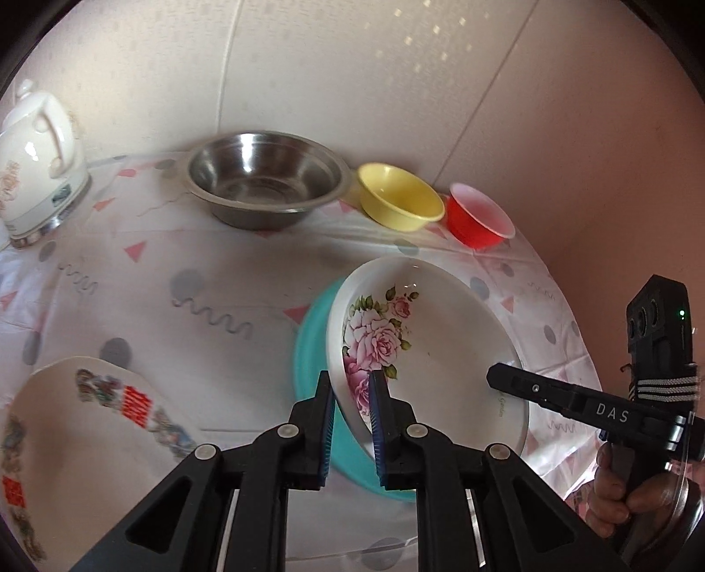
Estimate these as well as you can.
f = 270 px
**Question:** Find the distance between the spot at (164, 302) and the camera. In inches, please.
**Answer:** I'd estimate 6.9 in.

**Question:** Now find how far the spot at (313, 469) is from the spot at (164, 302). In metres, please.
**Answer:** Straight line: 0.179 m.

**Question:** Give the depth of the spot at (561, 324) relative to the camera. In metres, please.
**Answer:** Its depth is about 0.337 m.

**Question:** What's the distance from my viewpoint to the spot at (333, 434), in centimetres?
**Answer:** Around 15.9 cm.

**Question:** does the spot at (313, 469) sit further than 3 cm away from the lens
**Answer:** yep

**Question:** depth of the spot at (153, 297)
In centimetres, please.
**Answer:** I'd say 17.3 cm.

